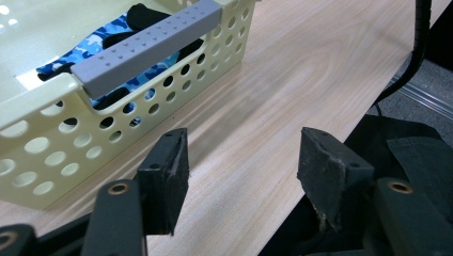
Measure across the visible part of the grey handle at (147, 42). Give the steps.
Physical size: about 1.5 cm
Endpoints: (142, 31), (157, 61)
Size in pixels = sqrt((157 - 142)^2 + (61 - 31)^2) = 34 px
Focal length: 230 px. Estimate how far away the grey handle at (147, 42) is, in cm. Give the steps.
Depth = focal length * physical size / size in pixels = 230 * 1.5 / 34 = 10.1 cm
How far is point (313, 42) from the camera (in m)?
0.245
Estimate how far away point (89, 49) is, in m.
0.175
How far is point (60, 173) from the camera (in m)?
0.128
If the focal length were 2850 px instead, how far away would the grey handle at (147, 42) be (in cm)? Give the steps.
Depth = focal length * physical size / size in pixels = 2850 * 1.5 / 34 = 125.7 cm
